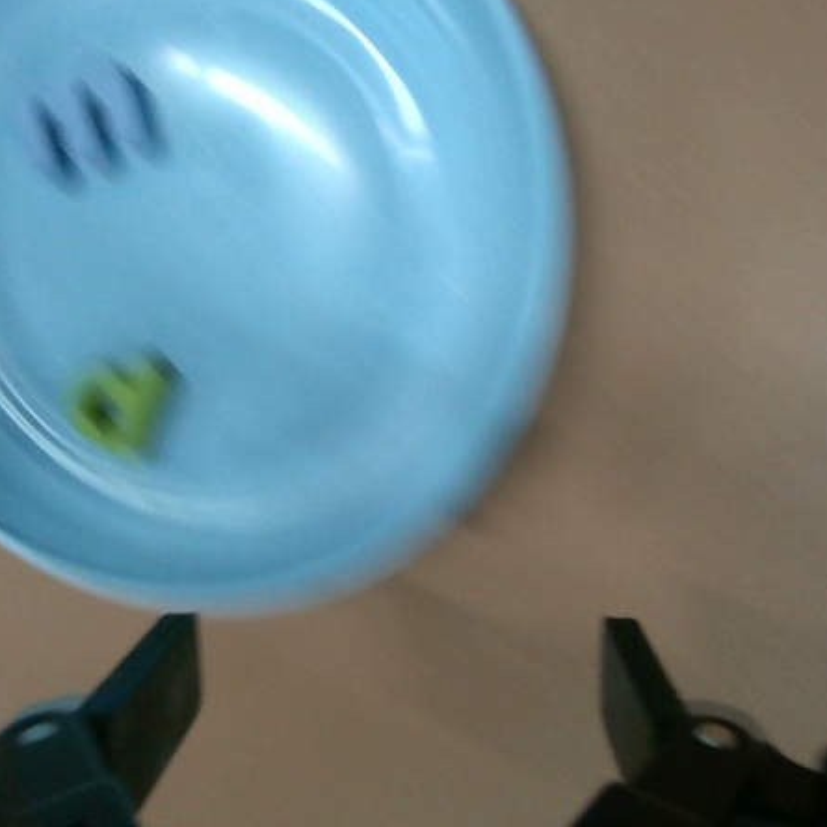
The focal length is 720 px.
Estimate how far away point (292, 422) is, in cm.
19.8
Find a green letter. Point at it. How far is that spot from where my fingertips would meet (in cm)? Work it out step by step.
Where the fingertips would meet: pixel (399, 661), depth ≈ 16.4 cm
Green letter: pixel (125, 402), depth ≈ 19.8 cm
Ahead = object depth - fingertip depth = 19.8 - 16.4 = 3.4 cm
Right of the fingertips ≈ -7.8 cm
Down from the fingertips ≈ -5.9 cm
Straight-line distance = sqrt(ahead^2 + right^2 + down^2) = sqrt(3.4^2 + (-7.8)^2 + (-5.9)^2) = 10.4 cm
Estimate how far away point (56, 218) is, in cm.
19.6
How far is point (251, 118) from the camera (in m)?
0.184
